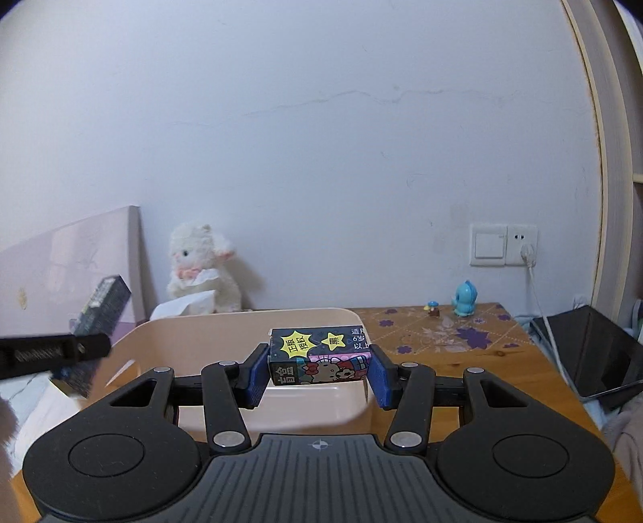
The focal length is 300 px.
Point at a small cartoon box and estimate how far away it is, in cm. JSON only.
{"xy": [319, 356], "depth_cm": 12.6}
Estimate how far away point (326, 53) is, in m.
0.494
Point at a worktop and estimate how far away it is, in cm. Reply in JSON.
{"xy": [442, 342], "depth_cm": 47.8}
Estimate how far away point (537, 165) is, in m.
0.495
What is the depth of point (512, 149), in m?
0.497
